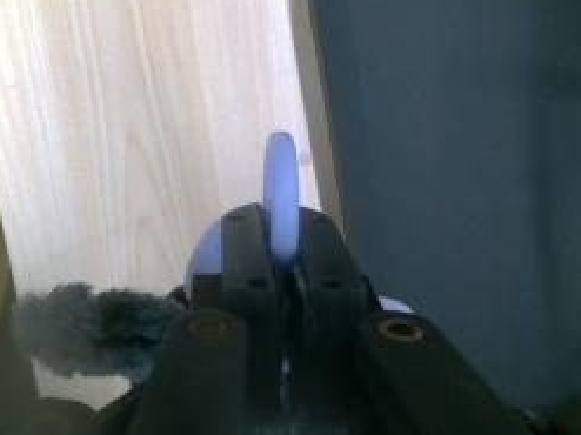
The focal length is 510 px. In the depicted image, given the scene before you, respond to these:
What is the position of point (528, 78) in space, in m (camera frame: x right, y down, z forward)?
(0.103, -0.061, 0.237)

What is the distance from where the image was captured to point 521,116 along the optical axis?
0.24 meters

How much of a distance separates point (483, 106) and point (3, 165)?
0.22m

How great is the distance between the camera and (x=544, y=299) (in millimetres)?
253

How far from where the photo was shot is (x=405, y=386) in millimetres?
64

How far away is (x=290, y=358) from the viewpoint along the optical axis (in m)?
0.09

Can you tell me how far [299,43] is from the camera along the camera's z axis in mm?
231

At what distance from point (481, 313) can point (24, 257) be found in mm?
221

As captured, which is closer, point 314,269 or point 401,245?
point 314,269

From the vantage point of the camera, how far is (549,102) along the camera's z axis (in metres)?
0.24

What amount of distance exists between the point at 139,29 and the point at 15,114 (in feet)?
0.23

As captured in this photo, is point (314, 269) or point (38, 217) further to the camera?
point (38, 217)

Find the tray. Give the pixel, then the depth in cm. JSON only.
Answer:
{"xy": [492, 146], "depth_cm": 24.1}

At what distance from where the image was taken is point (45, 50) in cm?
22.3

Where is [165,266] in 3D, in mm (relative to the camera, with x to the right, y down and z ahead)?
(-61, 24, 243)

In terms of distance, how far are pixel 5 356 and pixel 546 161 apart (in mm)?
323

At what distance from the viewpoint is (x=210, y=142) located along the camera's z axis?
0.771ft

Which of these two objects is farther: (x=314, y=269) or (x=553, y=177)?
(x=553, y=177)
